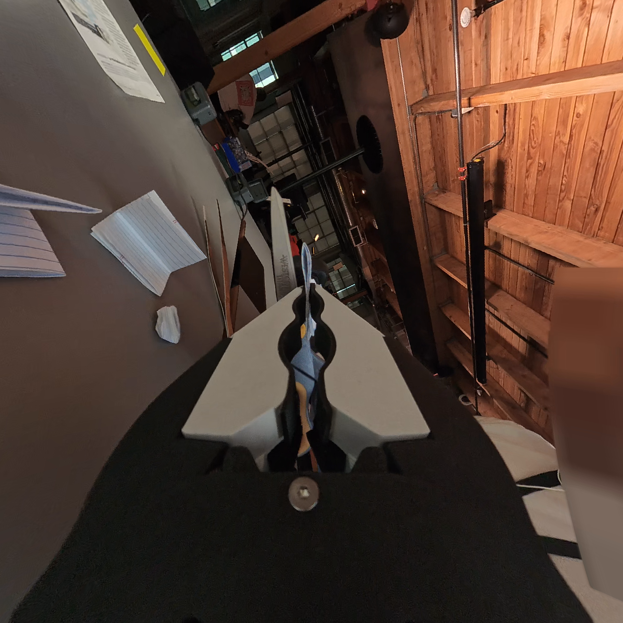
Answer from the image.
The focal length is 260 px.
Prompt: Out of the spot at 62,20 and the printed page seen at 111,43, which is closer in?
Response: The spot at 62,20

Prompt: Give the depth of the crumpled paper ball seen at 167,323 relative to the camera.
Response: 21.3cm

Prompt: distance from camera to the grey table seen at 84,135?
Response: 22.4cm

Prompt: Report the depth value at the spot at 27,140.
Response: 16.7cm

